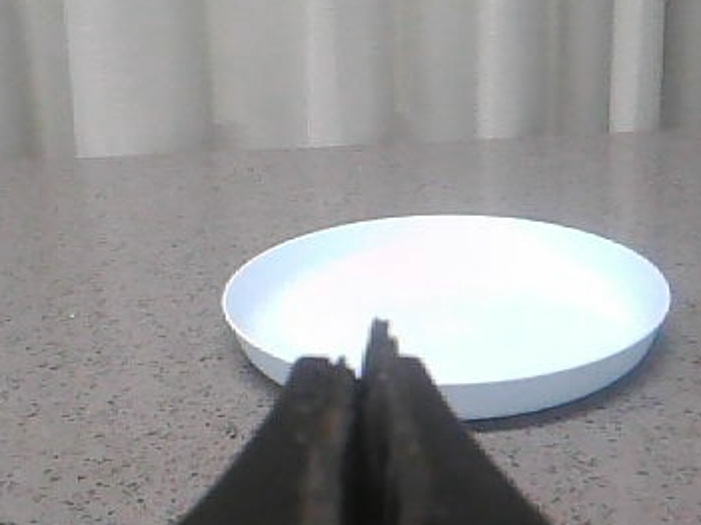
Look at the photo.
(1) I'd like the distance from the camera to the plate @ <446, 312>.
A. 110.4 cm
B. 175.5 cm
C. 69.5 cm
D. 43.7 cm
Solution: D. 43.7 cm
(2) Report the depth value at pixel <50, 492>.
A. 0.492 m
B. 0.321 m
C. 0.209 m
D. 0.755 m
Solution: B. 0.321 m
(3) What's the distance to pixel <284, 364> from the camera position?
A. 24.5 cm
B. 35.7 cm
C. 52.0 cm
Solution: B. 35.7 cm
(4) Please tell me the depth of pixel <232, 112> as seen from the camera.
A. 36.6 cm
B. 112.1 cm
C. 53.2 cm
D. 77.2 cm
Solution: D. 77.2 cm
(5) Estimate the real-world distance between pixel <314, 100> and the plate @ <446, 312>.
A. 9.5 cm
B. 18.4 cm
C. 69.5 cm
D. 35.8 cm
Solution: D. 35.8 cm
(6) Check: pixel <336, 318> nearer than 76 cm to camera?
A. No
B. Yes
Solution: B. Yes
